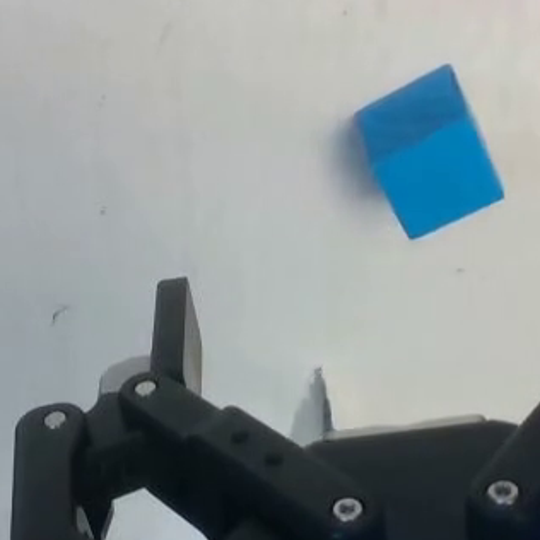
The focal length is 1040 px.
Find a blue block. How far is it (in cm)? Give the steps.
Position in the image: (428, 158)
Endpoints: (399, 89), (455, 219)
Span in pixels = sqrt((455 - 399)^2 + (219 - 89)^2) = 142 px
True span ≈ 6.8 cm
Depth = focal length * true span / span in pixels = 1040 * 6.8 / 142 = 49.8 cm
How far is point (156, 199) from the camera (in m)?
0.538
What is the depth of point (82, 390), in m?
0.629
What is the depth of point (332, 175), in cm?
53.4
